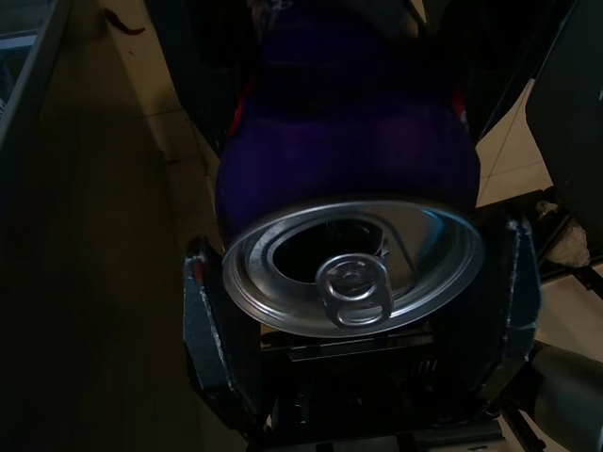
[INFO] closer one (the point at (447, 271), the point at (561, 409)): The point at (447, 271).
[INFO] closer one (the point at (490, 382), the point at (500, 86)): The point at (500, 86).
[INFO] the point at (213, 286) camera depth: 69 millimeters.
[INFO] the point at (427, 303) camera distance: 80 millimeters.
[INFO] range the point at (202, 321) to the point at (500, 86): 69 millimeters.
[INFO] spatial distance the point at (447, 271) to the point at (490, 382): 32 millimeters.
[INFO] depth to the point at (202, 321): 70 millimeters.
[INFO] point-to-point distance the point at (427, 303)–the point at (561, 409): 266 millimeters.
